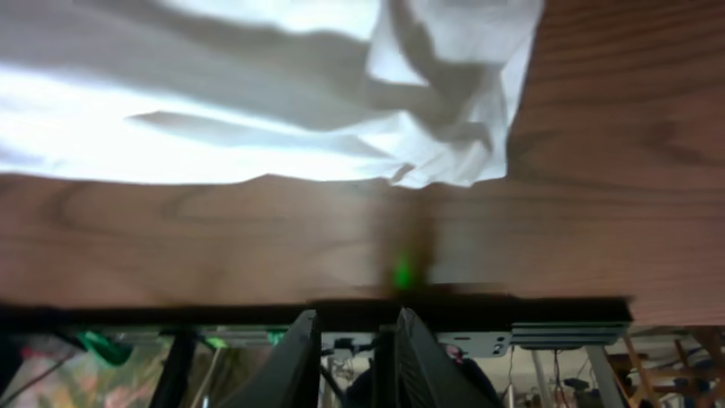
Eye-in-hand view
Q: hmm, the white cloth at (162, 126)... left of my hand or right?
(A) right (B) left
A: (B)
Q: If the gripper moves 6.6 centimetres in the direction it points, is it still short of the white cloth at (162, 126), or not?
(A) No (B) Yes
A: (B)
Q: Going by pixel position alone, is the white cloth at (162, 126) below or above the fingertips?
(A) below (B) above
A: (B)
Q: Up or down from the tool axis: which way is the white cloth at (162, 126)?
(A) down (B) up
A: (B)
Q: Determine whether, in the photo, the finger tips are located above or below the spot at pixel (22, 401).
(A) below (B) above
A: (B)
